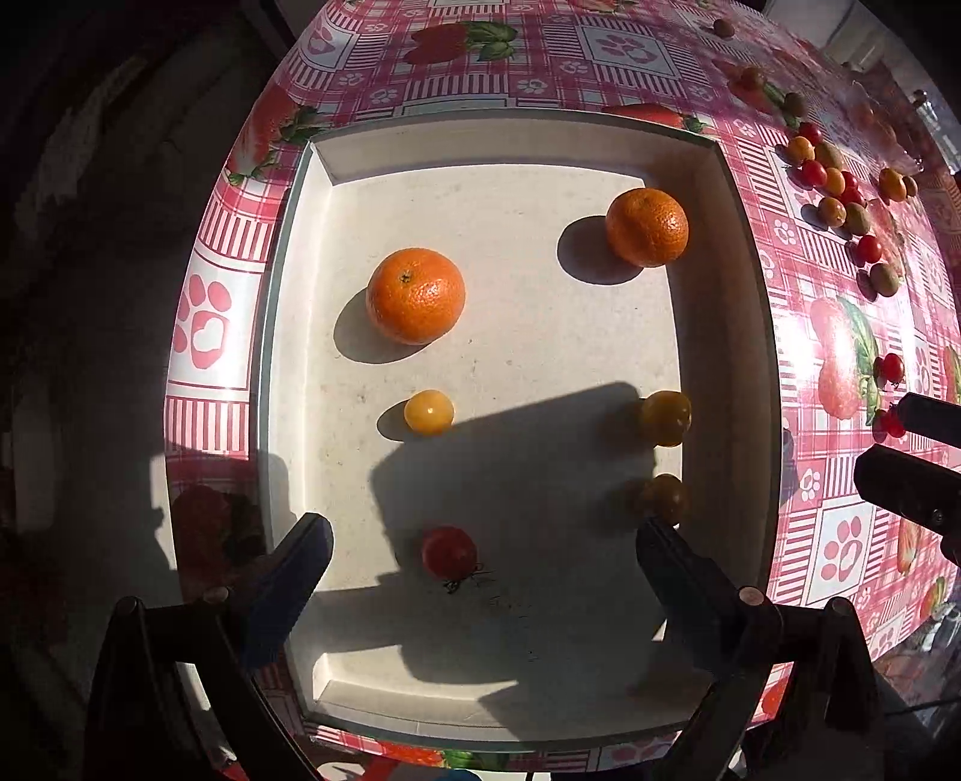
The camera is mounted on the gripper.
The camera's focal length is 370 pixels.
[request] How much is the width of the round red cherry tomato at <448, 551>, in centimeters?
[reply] The round red cherry tomato at <448, 551>: about 2.2 centimeters.
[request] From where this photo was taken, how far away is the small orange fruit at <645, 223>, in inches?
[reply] Depth: 5.0 inches.
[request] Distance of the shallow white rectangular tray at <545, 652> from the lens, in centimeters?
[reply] The shallow white rectangular tray at <545, 652> sits about 14.9 centimeters away.
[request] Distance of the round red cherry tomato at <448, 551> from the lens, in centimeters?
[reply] Depth: 13.6 centimeters.
